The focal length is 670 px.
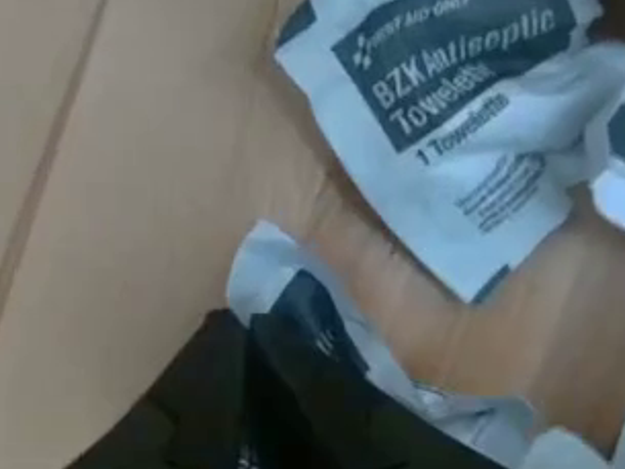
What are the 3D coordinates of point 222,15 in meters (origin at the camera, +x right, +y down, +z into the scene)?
(-0.014, -0.035, 0.103)

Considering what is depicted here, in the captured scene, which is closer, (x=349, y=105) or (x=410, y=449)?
(x=410, y=449)

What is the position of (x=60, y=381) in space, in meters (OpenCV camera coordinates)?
(-0.041, 0.024, 0.104)

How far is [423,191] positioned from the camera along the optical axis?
0.106 meters

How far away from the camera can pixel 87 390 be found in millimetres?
105

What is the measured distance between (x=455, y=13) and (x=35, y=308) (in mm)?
80

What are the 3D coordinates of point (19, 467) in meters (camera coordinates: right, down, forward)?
(-0.048, 0.039, 0.104)

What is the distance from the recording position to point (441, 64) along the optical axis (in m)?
0.104

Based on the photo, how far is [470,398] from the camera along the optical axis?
0.362ft

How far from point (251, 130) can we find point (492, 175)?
0.037 metres

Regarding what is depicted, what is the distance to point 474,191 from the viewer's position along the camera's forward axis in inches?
4.21

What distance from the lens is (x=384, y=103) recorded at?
10.3 centimetres

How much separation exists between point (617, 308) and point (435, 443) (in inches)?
2.31

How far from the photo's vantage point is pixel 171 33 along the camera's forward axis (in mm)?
103

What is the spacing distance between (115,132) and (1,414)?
51mm

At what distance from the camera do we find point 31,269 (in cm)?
10.2

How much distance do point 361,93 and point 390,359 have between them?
4.1 centimetres

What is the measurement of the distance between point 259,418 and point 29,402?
0.040 meters

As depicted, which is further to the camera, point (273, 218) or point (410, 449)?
point (273, 218)

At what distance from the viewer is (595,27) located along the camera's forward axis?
0.110 m
